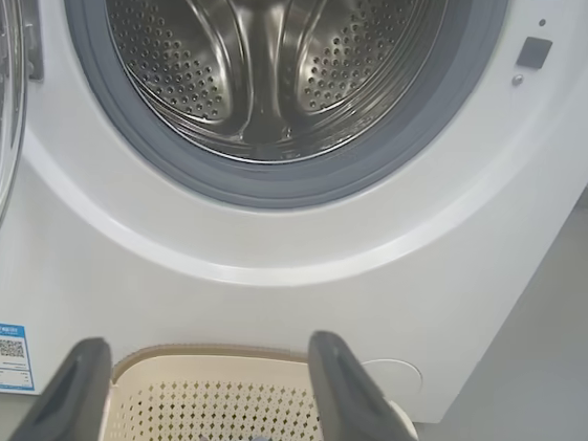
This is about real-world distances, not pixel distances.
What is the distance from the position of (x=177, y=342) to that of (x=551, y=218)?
1.224 feet

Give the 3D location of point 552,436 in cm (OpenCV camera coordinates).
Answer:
(32.8, 27.7, 69.2)

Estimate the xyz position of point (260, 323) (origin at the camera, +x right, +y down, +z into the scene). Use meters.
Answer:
(-0.035, 0.106, 0.532)

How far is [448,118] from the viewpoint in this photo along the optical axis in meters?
0.456

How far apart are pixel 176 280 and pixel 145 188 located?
97mm

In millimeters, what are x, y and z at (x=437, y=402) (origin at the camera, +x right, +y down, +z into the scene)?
(168, 217, 631)

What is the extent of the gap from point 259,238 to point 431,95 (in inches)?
7.49

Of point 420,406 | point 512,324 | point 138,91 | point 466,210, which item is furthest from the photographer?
point 512,324

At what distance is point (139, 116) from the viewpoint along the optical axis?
0.408 m

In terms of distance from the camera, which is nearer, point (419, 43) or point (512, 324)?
point (419, 43)

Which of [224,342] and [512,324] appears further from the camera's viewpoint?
[512,324]

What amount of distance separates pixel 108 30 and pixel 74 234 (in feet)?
0.583

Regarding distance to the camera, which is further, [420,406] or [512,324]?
[512,324]

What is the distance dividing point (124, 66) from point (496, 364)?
2.189 ft

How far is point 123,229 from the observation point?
45.9cm

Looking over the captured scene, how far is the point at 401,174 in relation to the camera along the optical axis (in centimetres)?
48.0

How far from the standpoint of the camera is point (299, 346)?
0.556 meters

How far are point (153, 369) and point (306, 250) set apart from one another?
0.197 meters

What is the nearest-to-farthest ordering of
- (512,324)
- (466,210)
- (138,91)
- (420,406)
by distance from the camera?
(138,91) < (466,210) < (420,406) < (512,324)

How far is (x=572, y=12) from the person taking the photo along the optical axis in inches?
16.61

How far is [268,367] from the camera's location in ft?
1.802

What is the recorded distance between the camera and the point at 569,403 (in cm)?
75.1

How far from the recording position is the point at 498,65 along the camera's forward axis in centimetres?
43.8
